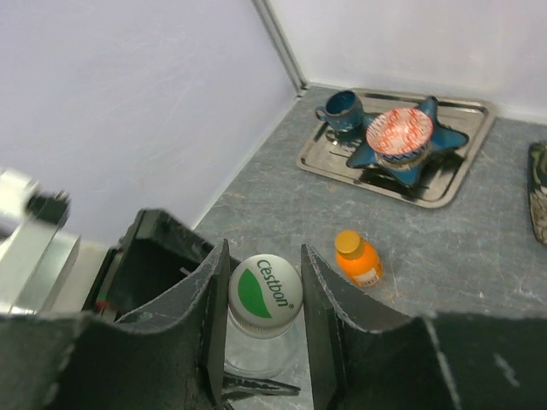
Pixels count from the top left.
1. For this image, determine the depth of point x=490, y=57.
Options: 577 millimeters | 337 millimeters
577 millimeters
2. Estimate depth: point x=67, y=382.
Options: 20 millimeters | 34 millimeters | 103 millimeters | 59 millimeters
34 millimeters
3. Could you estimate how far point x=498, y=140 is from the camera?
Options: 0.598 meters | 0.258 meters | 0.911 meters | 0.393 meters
0.598 meters
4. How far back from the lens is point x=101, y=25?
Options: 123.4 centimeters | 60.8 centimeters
60.8 centimeters
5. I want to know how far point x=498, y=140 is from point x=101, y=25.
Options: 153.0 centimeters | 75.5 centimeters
75.5 centimeters
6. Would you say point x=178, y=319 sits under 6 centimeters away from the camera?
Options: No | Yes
No
